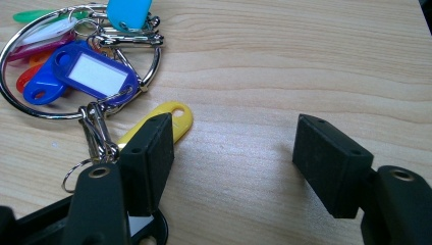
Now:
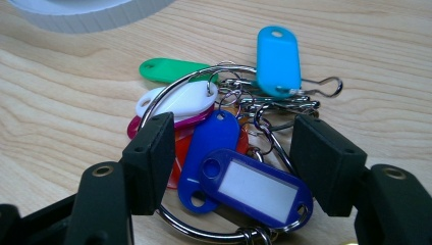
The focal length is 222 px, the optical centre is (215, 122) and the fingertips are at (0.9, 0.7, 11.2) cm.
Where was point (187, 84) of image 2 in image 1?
[55, 22]
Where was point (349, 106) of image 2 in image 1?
[180, 24]
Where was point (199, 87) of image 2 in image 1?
[62, 21]
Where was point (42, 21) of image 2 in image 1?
out of view
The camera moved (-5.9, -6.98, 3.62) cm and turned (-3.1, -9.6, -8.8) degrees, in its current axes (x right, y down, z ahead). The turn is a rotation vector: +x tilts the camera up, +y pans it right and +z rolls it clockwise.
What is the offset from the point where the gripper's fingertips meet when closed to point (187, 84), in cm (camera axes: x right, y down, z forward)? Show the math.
Same point in image 1: (55, 22)
Lens distortion: small
With the camera's turn undone = (55, 22) rotated by (3.1, 9.6, 8.8) degrees = (119, -2)
Parallax in y = -2 - 84 = -86 px
Pixels from centre = -2 - 122 = -124 px
Depth = (focal length × move down - pixels from centre × move ahead) / parallax = (222 × (-6.98) - (-124) × 3.62) / (-86) = (-1549.56 - (-448.88)) / (-86) = -1100.68 / (-86) = 12.8 cm
Right of the camera = (x - centre x) × depth / focal length = (187 - 215) × 12.8 / 222 = -1.6 cm
Down from the camera = (y - centre y) × depth / focal length = (84 - 122) × 12.8 / 222 = -2.2 cm
From the fingertips = (right, down, depth) - fingertips = (-1.6, -2.2, 12.8) - (0.9, 0.7, 11.2) = (-2.5, -2.9, 1.6) cm
Would the fingertips close on that exact spot? no
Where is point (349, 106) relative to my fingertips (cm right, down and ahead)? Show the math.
Same point in image 1: (180, 24)
Lens distortion: small
With the camera's turn undone = (180, 24) rotated by (3.1, 9.6, 8.8) degrees = (234, 9)
Parallax in x = 234 - 349 = -115 px
Pixels from centre = 234 - 215 = 19 px
Depth = (focal length × move right - pixels from centre × move ahead) / parallax = (222 × (-5.9) - 19 × 3.62) / (-115) = (-1309.8 - 68.78) / (-115) = -1378.58 / (-115) = 12.0 cm
Right of the camera = (x - centre x) × depth / focal length = (349 - 215) × 12.0 / 222 = 7.2 cm
Down from the camera = (y - centre y) × depth / focal length = (106 - 122) × 12.0 / 222 = -0.9 cm
From the fingertips = (right, down, depth) - fingertips = (7.2, -0.9, 12.0) - (0.9, 0.7, 11.2) = (6.3, -1.6, 0.8) cm
Would the fingertips close on that exact spot? no
